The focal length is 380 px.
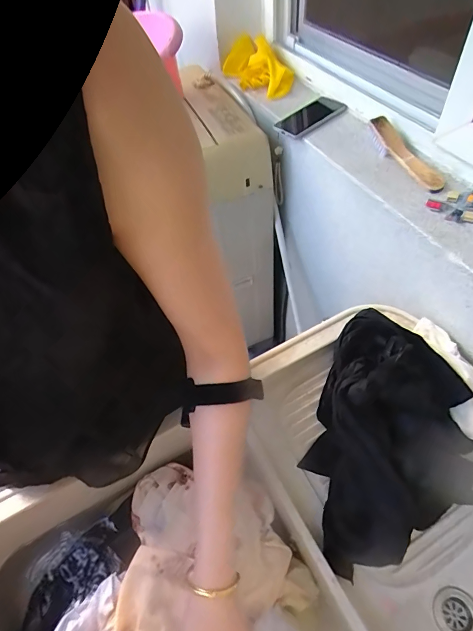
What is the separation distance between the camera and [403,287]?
70.8 cm

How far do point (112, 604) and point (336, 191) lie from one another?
80.1 centimetres

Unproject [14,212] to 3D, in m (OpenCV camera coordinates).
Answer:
(-0.105, -0.049, 0.181)

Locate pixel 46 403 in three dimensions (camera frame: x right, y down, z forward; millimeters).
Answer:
(-142, 65, 285)

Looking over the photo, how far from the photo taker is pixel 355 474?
545 mm

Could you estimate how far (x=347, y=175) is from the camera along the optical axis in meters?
0.73

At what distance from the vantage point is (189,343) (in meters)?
0.38

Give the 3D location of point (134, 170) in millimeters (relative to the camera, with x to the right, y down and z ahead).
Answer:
(-54, -77, 202)

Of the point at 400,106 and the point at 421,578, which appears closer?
the point at 421,578

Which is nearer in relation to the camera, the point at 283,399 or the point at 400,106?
the point at 283,399

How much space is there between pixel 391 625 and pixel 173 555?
1.030ft

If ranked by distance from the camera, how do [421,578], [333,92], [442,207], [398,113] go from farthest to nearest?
1. [333,92]
2. [398,113]
3. [442,207]
4. [421,578]

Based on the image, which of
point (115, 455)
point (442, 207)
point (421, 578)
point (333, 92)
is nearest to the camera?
point (115, 455)

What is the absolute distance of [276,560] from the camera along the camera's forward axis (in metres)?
0.56

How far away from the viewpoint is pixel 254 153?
0.91 metres

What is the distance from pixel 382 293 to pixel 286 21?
0.75 m

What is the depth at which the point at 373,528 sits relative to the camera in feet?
1.72

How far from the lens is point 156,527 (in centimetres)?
54.1

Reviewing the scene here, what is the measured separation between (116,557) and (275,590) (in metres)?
0.24

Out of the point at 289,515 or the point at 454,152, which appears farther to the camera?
the point at 454,152

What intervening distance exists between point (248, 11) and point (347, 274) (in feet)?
2.35

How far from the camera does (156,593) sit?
51.5cm

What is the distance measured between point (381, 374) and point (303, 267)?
557 mm
